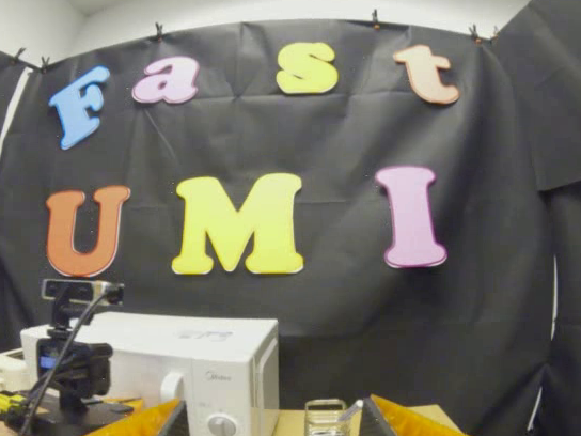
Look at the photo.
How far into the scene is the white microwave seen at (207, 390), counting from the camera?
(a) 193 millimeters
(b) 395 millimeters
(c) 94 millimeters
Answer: b
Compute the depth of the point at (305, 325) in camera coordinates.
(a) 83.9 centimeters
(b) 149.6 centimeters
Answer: a
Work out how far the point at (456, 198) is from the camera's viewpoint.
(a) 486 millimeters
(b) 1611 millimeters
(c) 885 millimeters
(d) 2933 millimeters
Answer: c
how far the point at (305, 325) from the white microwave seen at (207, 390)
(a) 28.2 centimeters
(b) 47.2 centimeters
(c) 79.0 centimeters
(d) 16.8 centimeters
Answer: b
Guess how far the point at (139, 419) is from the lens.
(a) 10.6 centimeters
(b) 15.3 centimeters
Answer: a
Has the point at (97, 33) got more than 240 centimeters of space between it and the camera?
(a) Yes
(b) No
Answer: b
